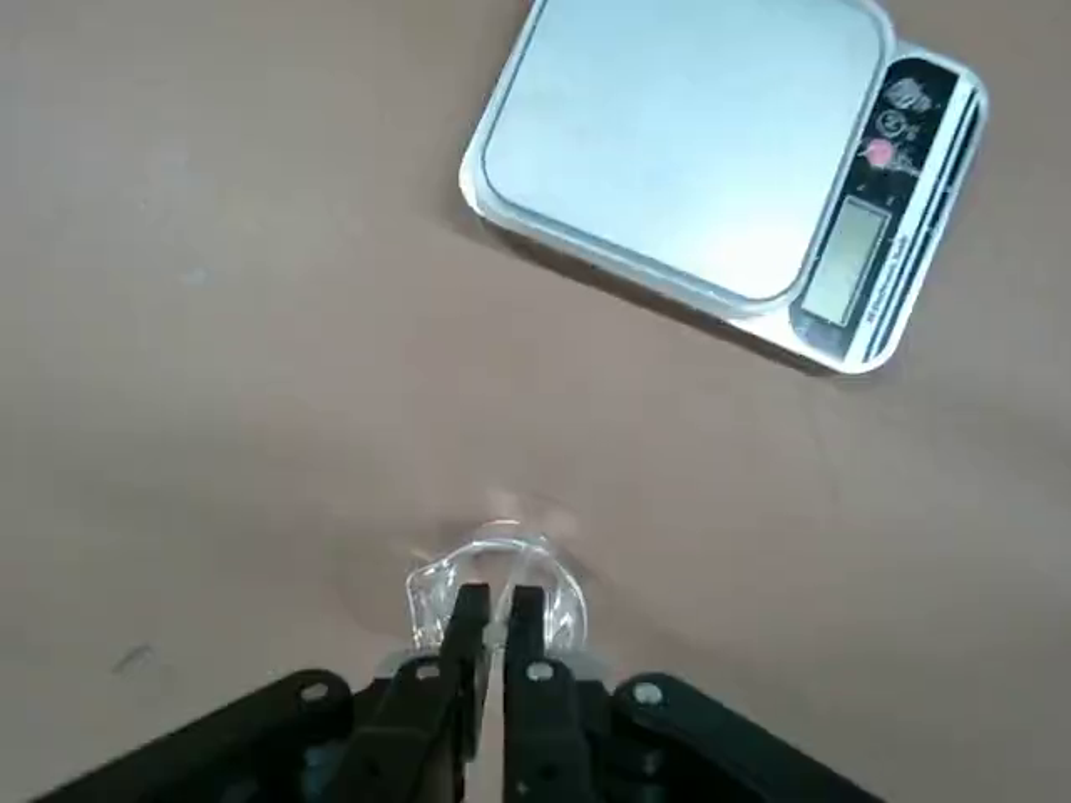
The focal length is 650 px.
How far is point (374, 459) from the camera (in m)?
0.291
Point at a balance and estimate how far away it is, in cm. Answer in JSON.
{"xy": [703, 159], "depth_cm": 26.3}
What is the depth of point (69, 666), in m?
0.285
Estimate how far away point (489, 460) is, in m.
0.292
